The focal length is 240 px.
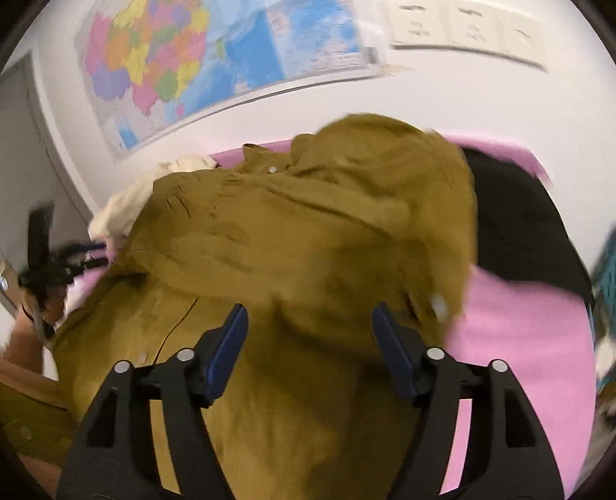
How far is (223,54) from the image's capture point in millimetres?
308

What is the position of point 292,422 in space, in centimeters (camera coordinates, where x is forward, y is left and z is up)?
(12.6, 1.1, -11.4)

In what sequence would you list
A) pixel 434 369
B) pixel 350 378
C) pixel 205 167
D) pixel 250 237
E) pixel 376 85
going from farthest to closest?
pixel 205 167 → pixel 376 85 → pixel 250 237 → pixel 350 378 → pixel 434 369

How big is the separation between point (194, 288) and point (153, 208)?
23.2cm

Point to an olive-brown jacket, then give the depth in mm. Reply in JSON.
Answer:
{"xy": [292, 246], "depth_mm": 209}

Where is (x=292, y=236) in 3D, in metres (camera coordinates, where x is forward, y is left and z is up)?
(0.215, 0.016, 0.011)

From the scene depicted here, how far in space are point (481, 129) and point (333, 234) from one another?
0.33m

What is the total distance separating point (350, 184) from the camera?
0.732ft

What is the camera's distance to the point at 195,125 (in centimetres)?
45.2

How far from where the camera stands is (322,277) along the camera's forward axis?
0.18 meters

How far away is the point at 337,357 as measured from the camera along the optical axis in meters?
0.15

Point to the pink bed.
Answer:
(528, 330)

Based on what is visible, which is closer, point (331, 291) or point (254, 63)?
point (331, 291)

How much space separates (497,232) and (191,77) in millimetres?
574

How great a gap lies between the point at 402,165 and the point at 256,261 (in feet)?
0.53

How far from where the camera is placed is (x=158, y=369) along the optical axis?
6.1cm

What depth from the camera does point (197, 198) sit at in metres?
0.32

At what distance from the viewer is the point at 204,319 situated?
0.651 feet

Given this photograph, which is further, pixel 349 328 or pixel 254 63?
pixel 254 63

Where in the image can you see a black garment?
(519, 223)
